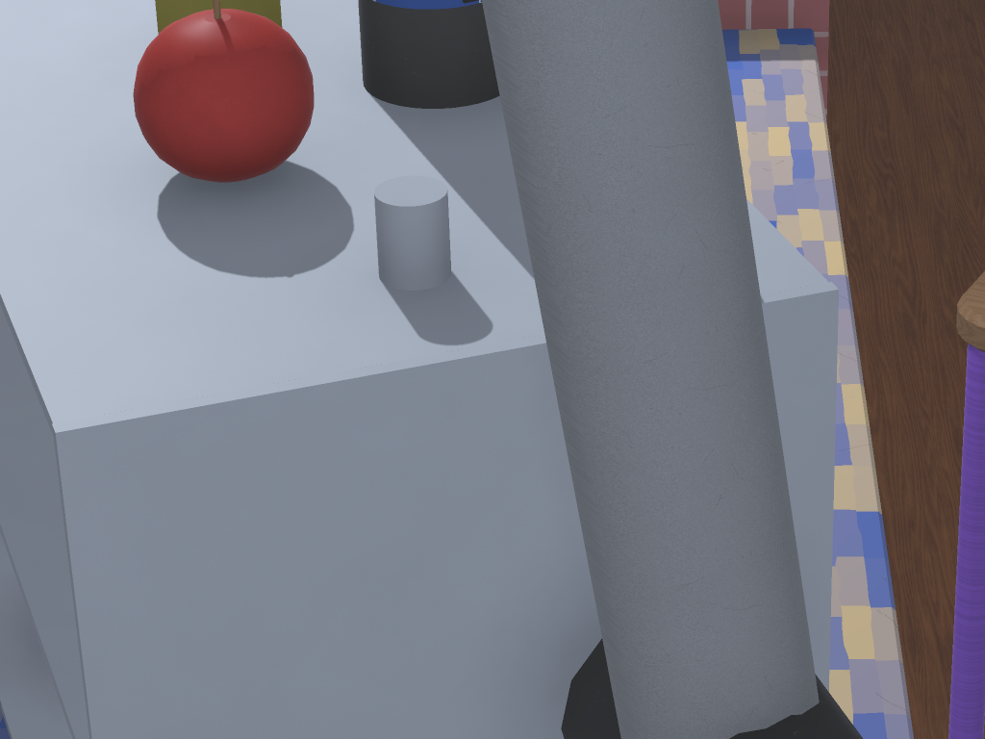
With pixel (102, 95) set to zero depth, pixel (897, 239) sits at 87.7 in.
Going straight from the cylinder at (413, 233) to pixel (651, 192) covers 6.7 in.
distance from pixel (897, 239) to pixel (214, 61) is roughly 94.7 in
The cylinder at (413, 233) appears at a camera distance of 37.9 in.
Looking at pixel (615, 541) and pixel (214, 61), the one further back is pixel (214, 61).
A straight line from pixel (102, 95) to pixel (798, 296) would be 12.3 in long.
